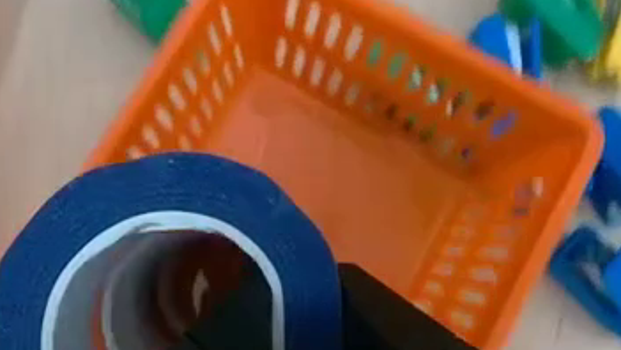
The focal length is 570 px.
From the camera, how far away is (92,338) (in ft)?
0.35

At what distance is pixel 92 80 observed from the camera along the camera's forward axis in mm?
203

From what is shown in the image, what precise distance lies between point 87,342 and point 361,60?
115 millimetres

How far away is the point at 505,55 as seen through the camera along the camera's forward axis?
0.20 meters

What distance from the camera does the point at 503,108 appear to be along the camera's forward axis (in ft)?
0.54

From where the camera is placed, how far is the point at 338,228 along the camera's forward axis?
20.2 centimetres

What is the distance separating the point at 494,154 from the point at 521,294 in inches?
2.09

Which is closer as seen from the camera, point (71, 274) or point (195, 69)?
point (71, 274)

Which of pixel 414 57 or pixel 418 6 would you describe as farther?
pixel 418 6

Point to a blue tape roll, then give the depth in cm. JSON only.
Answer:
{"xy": [55, 306], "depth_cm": 9.0}

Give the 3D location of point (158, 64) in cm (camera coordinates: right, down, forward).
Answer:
(-4.0, -2.9, 14.8)

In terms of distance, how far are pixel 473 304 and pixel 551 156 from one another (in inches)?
1.82

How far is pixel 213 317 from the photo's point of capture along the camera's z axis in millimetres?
78

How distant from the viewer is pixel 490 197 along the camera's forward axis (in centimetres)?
19.2

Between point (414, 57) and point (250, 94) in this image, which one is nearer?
point (414, 57)

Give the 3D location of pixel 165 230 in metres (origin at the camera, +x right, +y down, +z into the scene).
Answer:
(-0.026, 0.010, 0.100)

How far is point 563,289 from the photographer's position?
0.21 metres

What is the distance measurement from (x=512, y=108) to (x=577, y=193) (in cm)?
2.8
